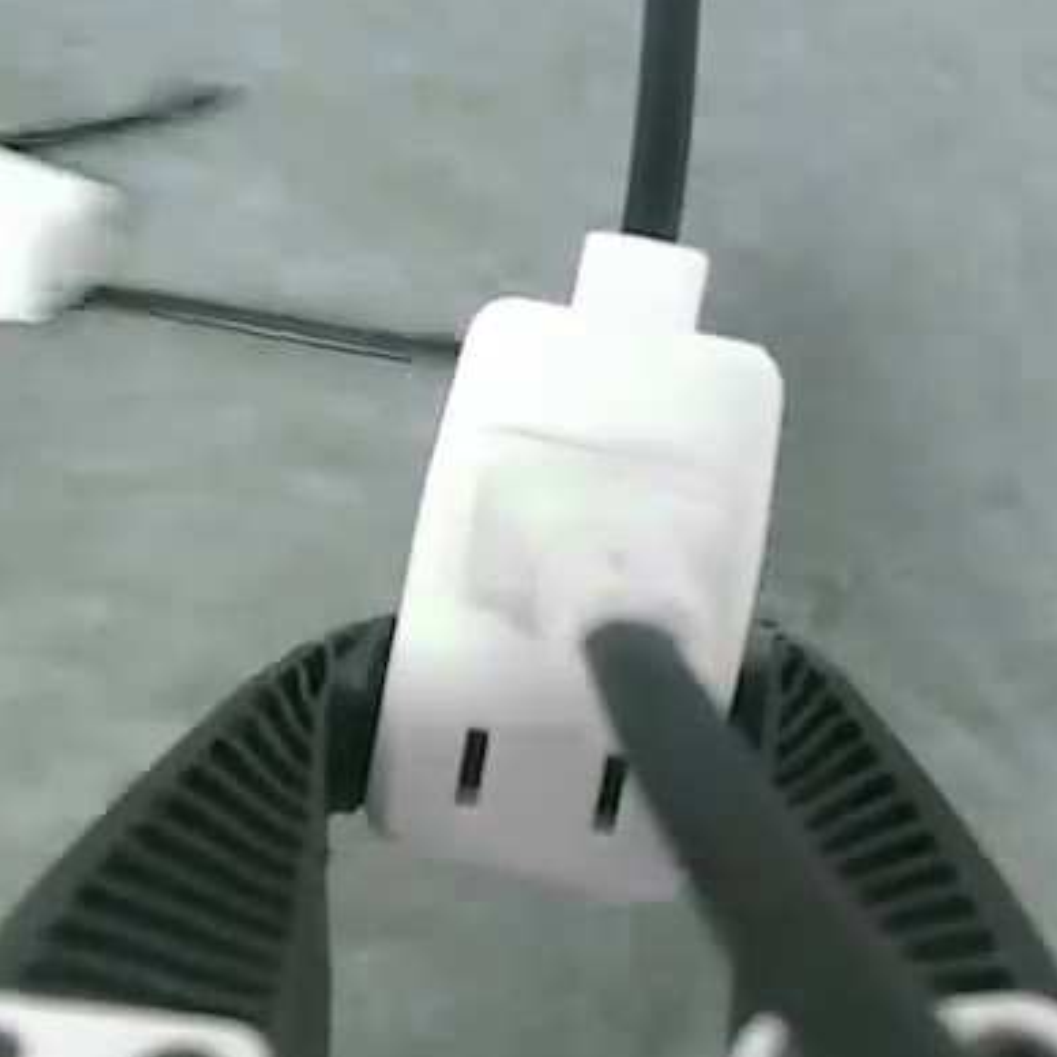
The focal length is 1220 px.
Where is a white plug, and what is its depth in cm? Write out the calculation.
Location: (606, 450)
Edge pixels: (514, 871), (659, 245)
Size in pixels = √((659 − 514)² + (871 − 245)²) = 643 px
Physical size ≈ 6.2 cm
Depth = focal length × physical size ÷ size in pixels = 1220 × 6.2 ÷ 643 = 11.8 cm
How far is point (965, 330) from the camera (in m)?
0.271
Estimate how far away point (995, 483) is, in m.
0.260
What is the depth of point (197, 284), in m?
0.254
